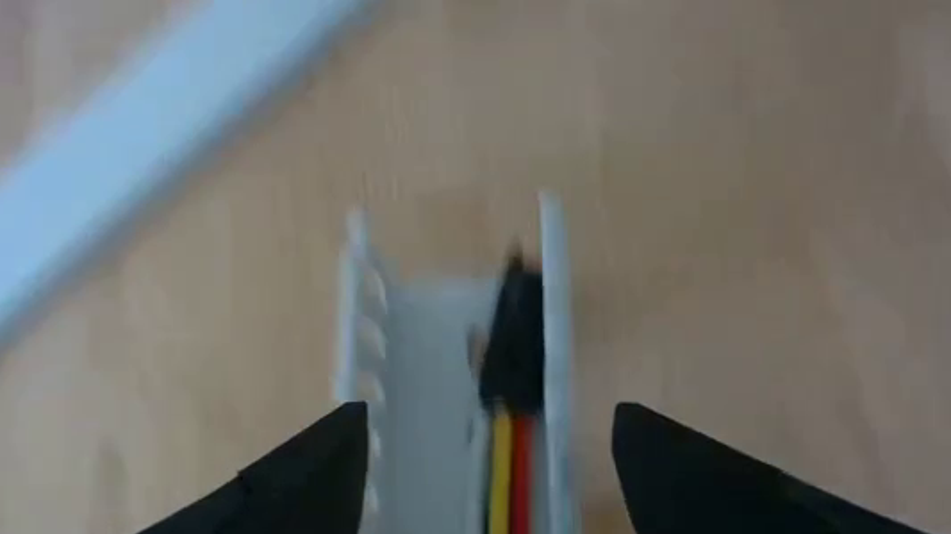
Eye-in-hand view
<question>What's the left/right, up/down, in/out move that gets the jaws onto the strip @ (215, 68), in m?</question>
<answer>0.098 metres left, 0.073 metres up, 0.139 metres forward</answer>
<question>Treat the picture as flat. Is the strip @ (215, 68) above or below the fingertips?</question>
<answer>above</answer>
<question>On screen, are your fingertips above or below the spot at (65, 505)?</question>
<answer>above</answer>
